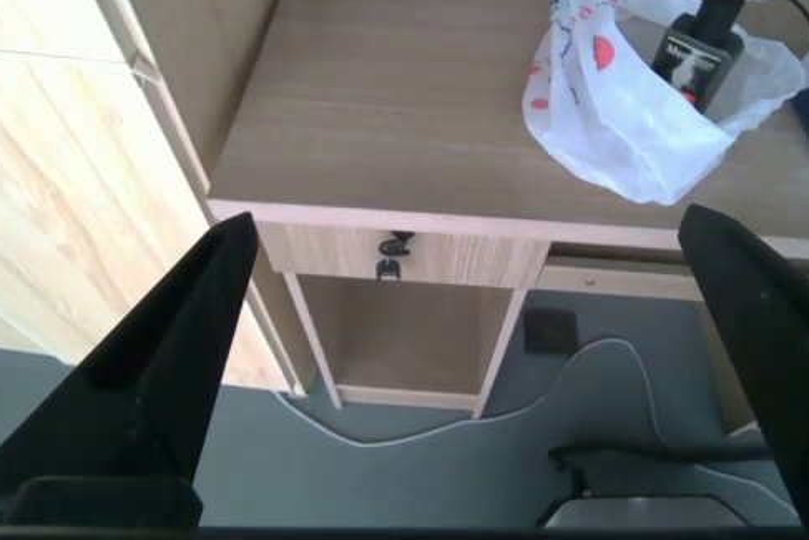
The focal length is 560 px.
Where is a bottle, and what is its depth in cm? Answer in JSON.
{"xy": [701, 49], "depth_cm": 45.7}
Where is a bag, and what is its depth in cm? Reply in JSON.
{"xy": [612, 122], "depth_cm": 45.0}
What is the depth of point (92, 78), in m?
0.42
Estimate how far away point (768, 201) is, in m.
0.49
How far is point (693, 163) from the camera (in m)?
0.43
